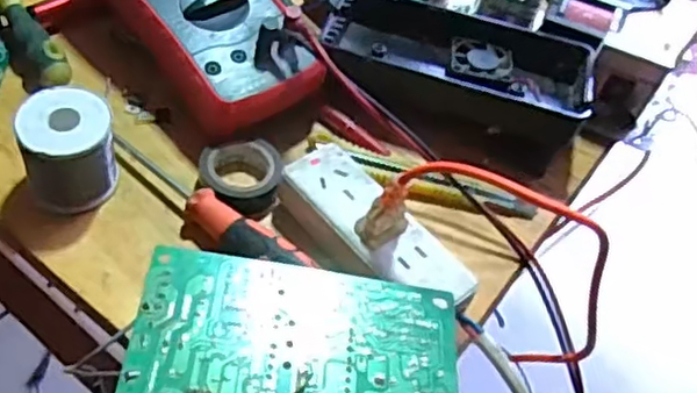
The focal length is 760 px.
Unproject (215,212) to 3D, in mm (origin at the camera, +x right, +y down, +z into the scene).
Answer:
(-73, 9, 413)

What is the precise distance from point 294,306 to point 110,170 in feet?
0.47

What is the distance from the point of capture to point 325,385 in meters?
0.34

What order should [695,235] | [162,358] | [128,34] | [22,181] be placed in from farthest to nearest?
[695,235] → [128,34] → [22,181] → [162,358]

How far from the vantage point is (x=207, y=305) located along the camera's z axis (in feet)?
1.17

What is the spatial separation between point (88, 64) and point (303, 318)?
254mm

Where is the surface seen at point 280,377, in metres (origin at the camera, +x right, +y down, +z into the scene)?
(-0.031, 0.081, 0.343)

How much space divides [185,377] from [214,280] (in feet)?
0.16

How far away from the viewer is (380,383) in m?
0.35

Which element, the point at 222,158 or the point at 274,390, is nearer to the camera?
the point at 274,390

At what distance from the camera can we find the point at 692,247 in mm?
1259

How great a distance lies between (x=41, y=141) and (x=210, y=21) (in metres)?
0.14

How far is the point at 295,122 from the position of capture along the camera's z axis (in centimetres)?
49.4

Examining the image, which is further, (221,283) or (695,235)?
(695,235)

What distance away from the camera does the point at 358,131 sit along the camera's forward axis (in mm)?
488

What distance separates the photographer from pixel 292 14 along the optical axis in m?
0.45

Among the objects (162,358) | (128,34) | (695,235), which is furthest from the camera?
(695,235)

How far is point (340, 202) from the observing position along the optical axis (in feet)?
1.38

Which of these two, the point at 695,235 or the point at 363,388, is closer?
the point at 363,388

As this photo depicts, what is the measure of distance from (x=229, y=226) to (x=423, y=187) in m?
0.13

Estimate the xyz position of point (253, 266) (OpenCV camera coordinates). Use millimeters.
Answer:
(-47, 35, 374)

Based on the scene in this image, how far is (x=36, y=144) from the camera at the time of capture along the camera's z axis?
38.3cm

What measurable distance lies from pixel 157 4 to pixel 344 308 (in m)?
0.23
